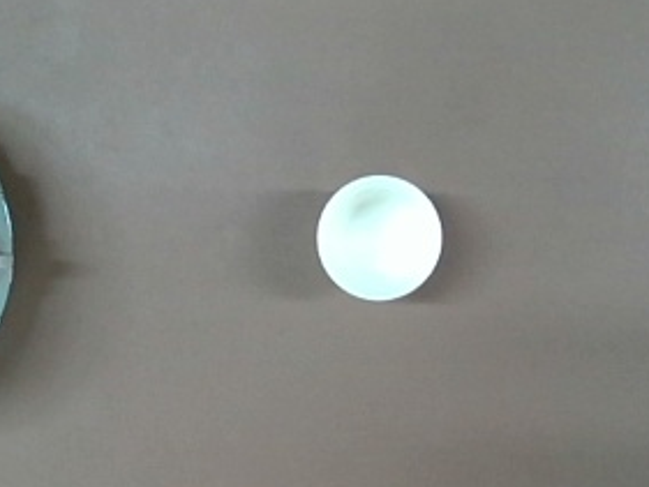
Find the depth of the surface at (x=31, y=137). 65.1 cm
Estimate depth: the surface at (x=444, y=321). 64.4 cm
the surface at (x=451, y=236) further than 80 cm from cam no
